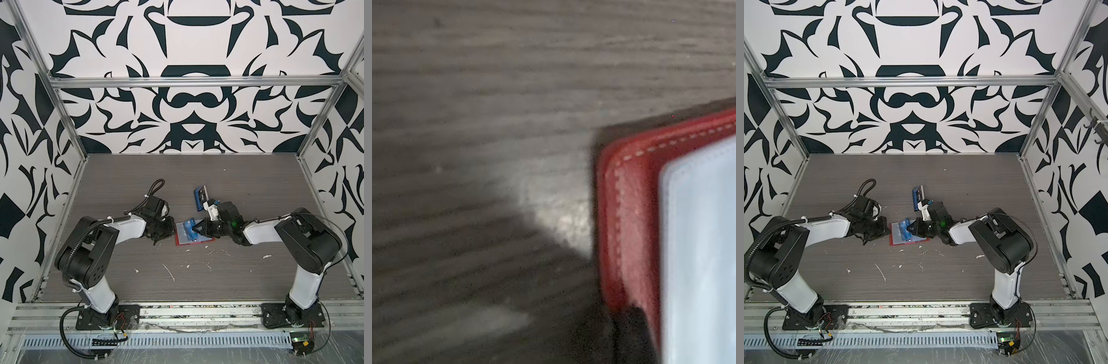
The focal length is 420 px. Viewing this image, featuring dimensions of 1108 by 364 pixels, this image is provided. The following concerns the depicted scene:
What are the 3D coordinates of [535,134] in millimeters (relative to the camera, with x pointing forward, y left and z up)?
(77, 3, 8)

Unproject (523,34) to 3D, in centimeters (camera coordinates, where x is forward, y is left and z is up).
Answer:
(6.8, 0.5, 2.3)

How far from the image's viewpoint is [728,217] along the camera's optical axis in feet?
0.32

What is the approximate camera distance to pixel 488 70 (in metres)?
0.07

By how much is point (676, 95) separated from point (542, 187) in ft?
0.11

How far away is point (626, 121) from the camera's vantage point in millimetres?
85

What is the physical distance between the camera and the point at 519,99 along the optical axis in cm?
7.3

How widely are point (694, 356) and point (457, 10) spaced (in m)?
0.09

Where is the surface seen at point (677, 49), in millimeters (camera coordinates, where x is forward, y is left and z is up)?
(83, -26, 26)

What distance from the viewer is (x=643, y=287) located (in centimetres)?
9.7

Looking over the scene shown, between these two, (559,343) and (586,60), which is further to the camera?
(559,343)

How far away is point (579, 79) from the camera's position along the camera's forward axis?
0.250 feet

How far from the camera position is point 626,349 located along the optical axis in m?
0.08

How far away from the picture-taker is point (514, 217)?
0.08 meters

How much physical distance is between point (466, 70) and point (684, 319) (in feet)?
0.24

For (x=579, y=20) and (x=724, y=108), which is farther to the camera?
(x=724, y=108)

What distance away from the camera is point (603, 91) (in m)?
0.08

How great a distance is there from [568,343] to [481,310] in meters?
0.02

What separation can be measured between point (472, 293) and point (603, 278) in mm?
28
